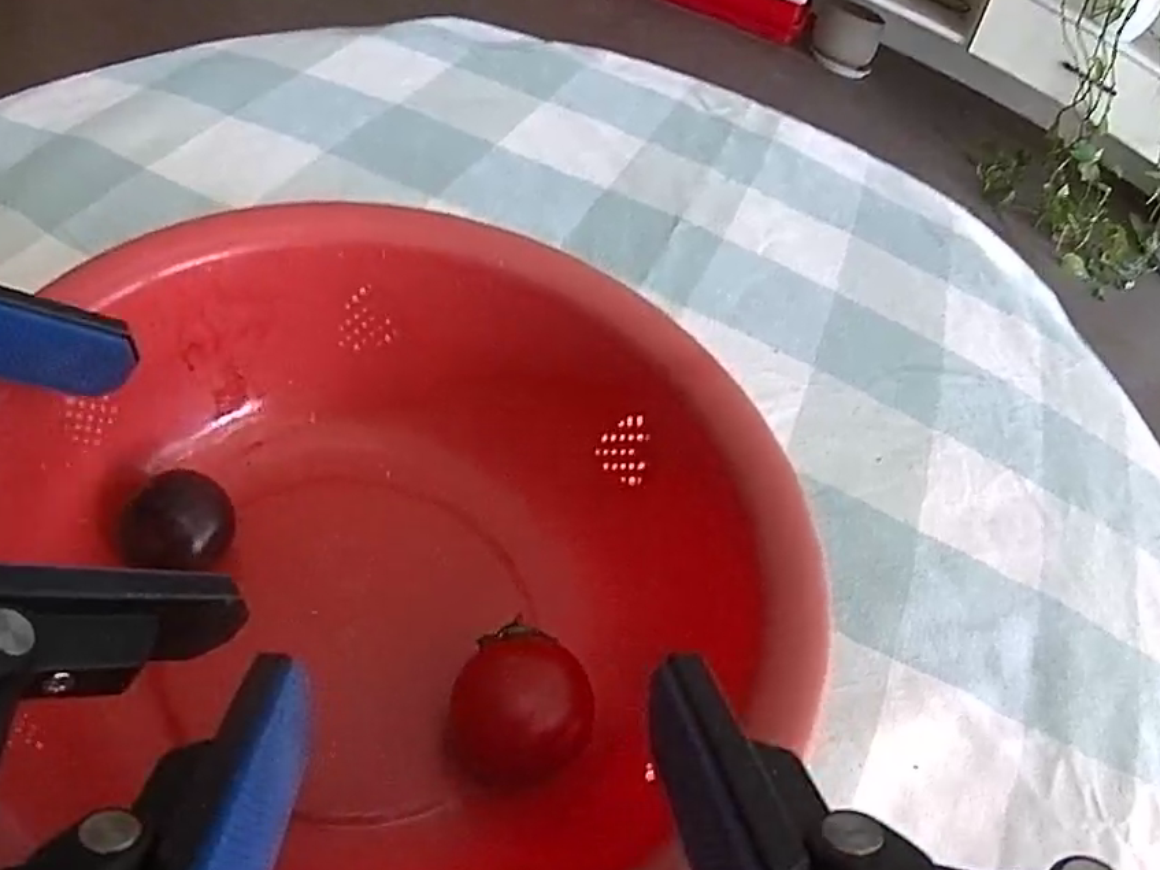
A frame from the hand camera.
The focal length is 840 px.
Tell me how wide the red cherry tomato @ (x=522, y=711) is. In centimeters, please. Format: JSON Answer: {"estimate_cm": 3.2}
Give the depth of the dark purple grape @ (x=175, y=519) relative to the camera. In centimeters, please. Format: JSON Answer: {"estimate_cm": 18.8}
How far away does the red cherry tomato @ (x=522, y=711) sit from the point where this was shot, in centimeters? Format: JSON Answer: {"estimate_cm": 17.2}
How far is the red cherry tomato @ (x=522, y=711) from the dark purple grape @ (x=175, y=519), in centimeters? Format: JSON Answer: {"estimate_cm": 9.1}
